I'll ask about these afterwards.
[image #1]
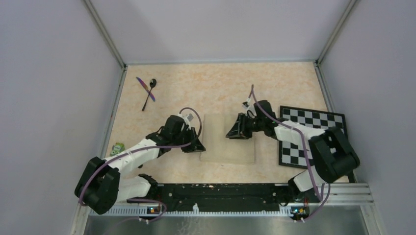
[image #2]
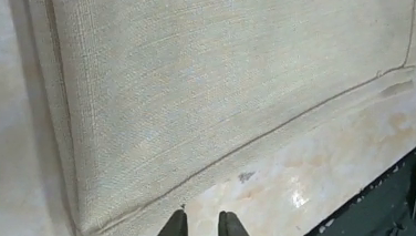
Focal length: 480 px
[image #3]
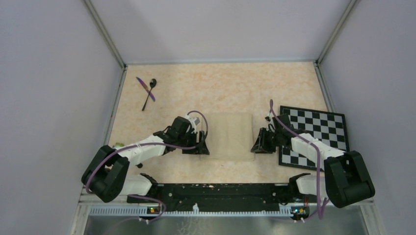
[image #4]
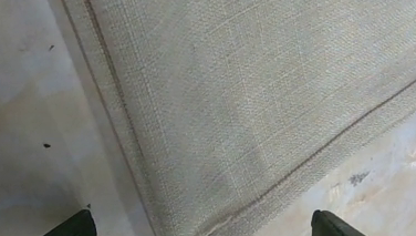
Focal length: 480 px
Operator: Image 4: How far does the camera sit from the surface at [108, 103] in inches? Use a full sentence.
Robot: The distance from the camera to the surface at [108, 103] comes out to 5.5in.
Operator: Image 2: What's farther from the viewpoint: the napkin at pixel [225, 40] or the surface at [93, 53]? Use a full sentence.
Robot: Comparing how far the napkin at pixel [225, 40] and the surface at [93, 53] are from the camera, the farther is the napkin at pixel [225, 40].
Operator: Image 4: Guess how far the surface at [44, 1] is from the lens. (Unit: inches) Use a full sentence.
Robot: Along the camera's viewing axis, the surface at [44, 1] is 4.9in out.
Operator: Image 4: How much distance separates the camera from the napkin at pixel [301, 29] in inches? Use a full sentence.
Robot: In camera coordinates, the napkin at pixel [301, 29] has a depth of 6.8in.
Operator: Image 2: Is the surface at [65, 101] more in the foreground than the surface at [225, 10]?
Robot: Yes
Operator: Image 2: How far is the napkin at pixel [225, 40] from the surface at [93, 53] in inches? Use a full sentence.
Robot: From the napkin at pixel [225, 40] to the surface at [93, 53] it is 2.5in.
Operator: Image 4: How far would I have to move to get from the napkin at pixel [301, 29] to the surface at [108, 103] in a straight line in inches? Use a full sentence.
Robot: As the crow flies, the napkin at pixel [301, 29] to the surface at [108, 103] is 2.9in.
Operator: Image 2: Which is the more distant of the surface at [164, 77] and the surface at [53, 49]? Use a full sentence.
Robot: Of the pair the surface at [164, 77] and the surface at [53, 49], the one farther out is the surface at [164, 77].
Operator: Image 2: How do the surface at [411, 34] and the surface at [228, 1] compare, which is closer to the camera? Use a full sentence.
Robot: From the camera's viewpoint, the closer of the surface at [411, 34] and the surface at [228, 1] is the surface at [228, 1].
